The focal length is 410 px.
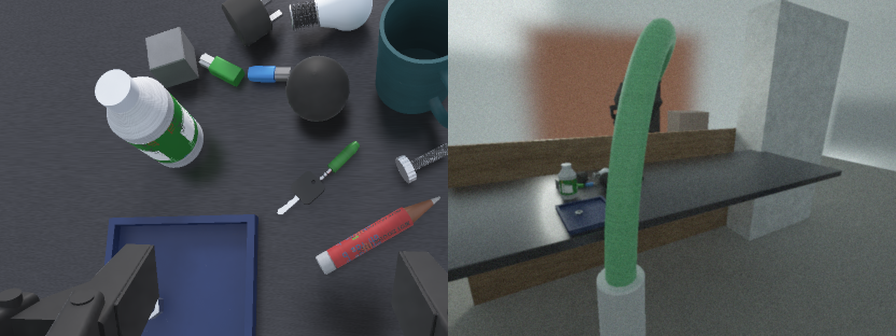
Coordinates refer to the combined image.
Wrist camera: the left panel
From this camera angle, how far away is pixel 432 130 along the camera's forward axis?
34.8cm

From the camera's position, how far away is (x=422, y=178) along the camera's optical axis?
0.339 meters

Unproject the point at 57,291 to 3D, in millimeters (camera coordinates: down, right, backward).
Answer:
(125, -167, -420)

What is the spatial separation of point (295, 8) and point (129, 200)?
250mm

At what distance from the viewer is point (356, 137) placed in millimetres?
368

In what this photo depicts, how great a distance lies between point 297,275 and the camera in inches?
13.74

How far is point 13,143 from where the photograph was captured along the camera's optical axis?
0.494 metres

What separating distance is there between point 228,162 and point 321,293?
0.152m

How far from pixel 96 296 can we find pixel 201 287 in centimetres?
29.9

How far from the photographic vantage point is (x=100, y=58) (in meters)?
0.490

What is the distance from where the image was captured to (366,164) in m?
0.358

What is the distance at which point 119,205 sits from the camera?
16.81 inches

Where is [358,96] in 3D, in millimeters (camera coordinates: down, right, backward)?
(-68, 127, -379)
